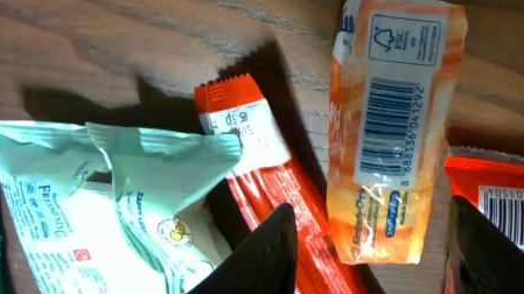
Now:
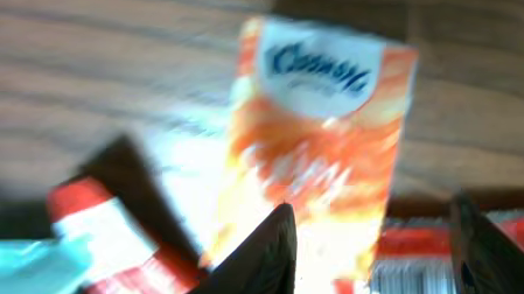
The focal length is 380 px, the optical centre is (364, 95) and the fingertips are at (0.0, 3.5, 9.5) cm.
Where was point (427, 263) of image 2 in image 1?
out of view
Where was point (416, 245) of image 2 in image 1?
out of view
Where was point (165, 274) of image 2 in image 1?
[296, 180]
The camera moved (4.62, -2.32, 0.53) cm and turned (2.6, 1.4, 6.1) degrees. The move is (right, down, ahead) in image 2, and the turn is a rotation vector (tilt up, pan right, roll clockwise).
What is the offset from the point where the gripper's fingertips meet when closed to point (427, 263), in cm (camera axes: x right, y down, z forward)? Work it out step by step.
Match in image 1: out of view, so can't triangulate
Estimated depth ≈ 13.6 cm
Right of the camera = (x − centre x) × depth ÷ focal length = (427 − 364) × 13.6 ÷ 380 = 2.3 cm
Down from the camera = (y − centre y) × depth ÷ focal length = (263 − 95) × 13.6 ÷ 380 = 6.0 cm
Offset = (right, down, depth) − fingertips = (2.3, 6.0, 13.6) − (0.0, 3.5, 9.5) = (2.3, 2.5, 4.1) cm
Between the fingers? no
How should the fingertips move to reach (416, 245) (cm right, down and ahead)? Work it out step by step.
Match in image 1: out of view, so can't triangulate
Estimated depth ≈ 13.9 cm
Right of the camera = (x − centre x) × depth ÷ focal length = (416 − 364) × 13.9 ÷ 380 = 1.9 cm
Down from the camera = (y − centre y) × depth ÷ focal length = (245 − 95) × 13.9 ÷ 380 = 5.5 cm
Offset = (right, down, depth) − fingertips = (1.9, 5.5, 13.9) − (0.0, 3.5, 9.5) = (1.9, 2.0, 4.4) cm
Between the fingers? no
